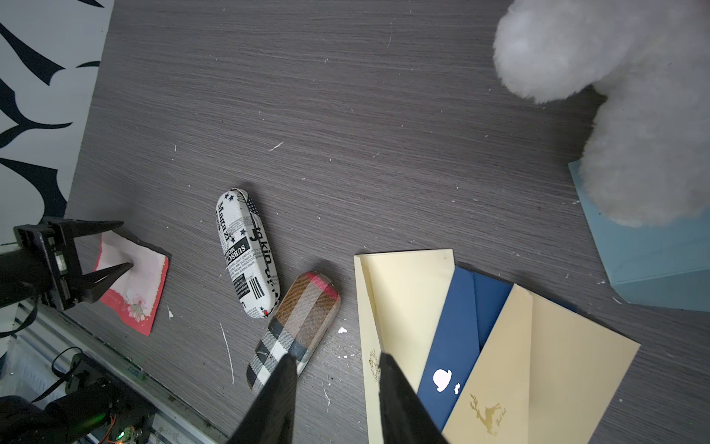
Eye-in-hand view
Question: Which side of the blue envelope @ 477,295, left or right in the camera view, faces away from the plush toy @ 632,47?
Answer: Left

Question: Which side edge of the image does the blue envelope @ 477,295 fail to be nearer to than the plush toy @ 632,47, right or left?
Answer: Right

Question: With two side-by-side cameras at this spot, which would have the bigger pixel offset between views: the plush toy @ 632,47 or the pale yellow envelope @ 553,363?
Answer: The plush toy

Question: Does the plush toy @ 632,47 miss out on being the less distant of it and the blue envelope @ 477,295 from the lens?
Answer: No

